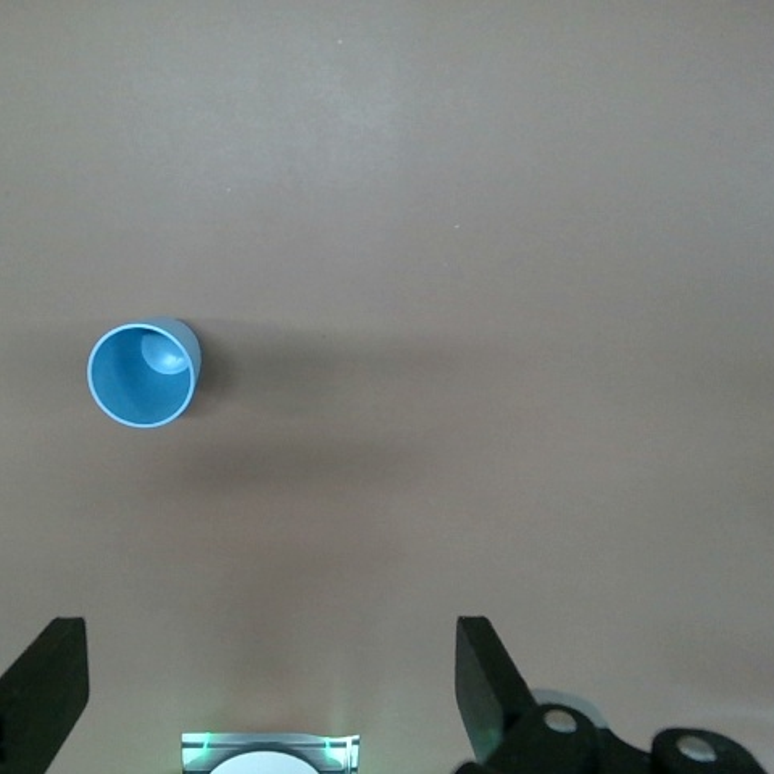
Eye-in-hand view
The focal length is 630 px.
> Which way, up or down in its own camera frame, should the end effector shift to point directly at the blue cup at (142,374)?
up
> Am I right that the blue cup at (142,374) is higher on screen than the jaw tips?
yes
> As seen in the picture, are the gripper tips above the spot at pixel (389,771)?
yes
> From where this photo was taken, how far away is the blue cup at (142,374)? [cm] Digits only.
54.0
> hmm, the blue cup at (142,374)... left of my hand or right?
left
